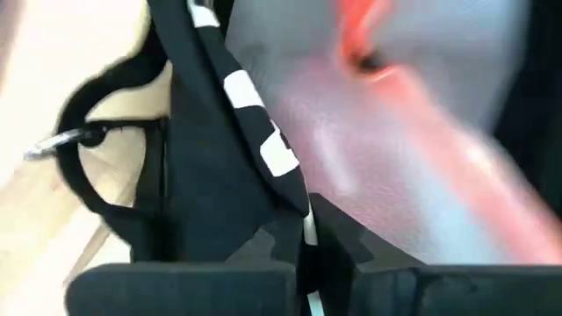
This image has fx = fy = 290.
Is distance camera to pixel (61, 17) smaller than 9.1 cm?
No
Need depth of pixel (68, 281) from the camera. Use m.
0.18 m
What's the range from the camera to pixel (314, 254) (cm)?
9 cm
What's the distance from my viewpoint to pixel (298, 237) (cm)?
7 cm
